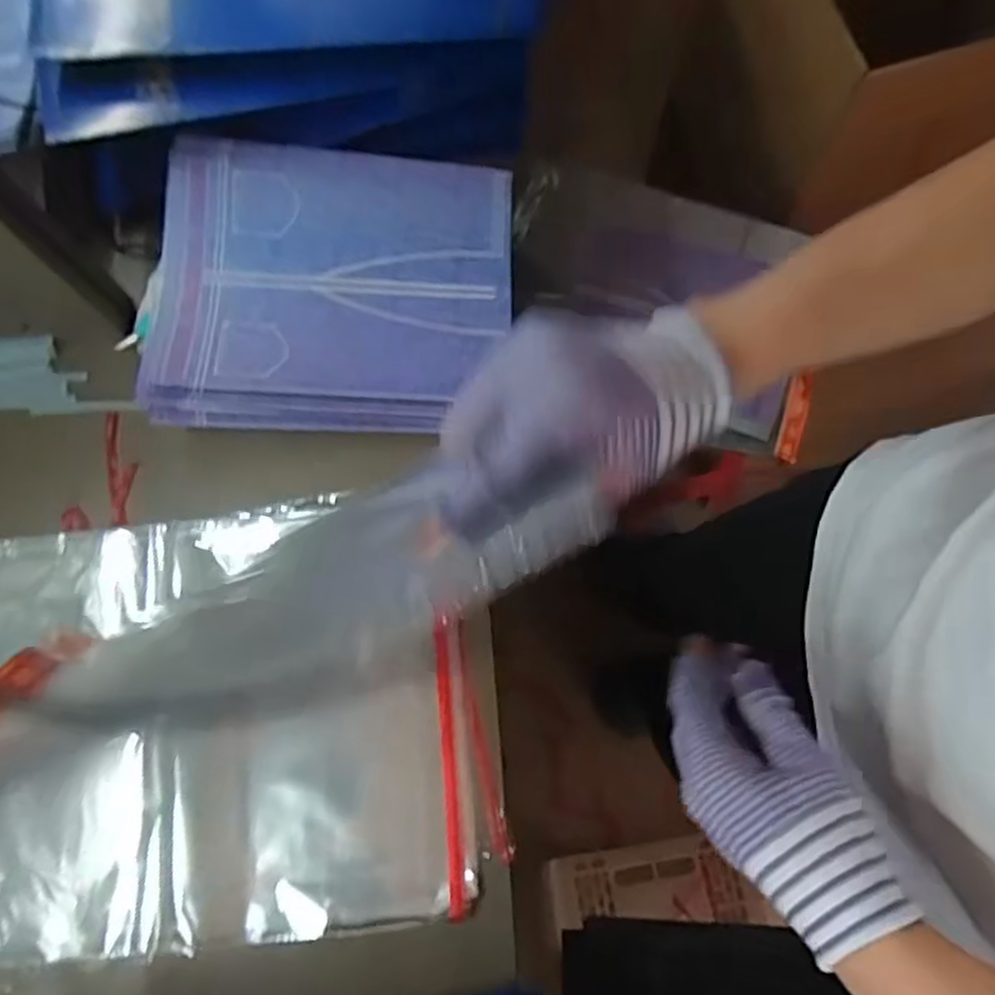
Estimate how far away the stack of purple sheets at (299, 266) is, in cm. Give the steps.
Opposite edges: (148, 289), (511, 289)
Real size ≈ 30.3 cm
Size in pixels = 511 − 148 = 363 px
Focal length ≈ 710 px
Depth = focal length × real size / size in pixels = 710 × 30.3 / 363 = 59.3 cm
